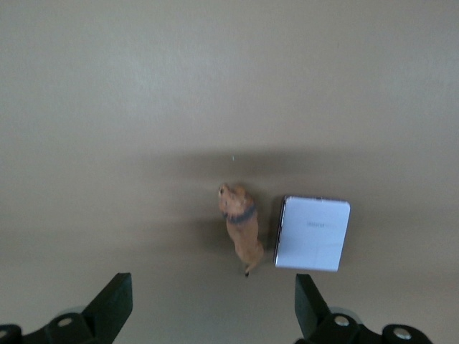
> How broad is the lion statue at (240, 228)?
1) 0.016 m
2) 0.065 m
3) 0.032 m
3
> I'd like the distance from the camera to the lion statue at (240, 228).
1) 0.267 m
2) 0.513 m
1
